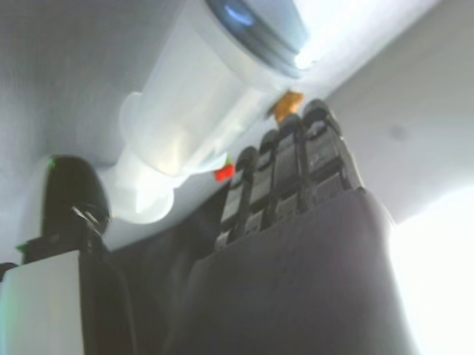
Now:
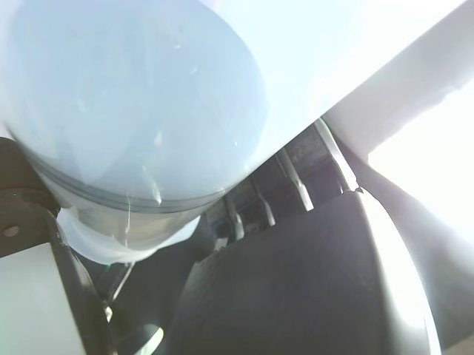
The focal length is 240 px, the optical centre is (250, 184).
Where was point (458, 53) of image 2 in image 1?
[445, 182]
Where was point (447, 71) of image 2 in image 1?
[435, 193]
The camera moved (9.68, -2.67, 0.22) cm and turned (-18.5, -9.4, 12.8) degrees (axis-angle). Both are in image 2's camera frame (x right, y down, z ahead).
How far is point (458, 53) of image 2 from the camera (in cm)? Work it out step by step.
Match in image 1: (445, 182)
Lens distortion: too large to triangulate
Depth ≈ 33.2 cm
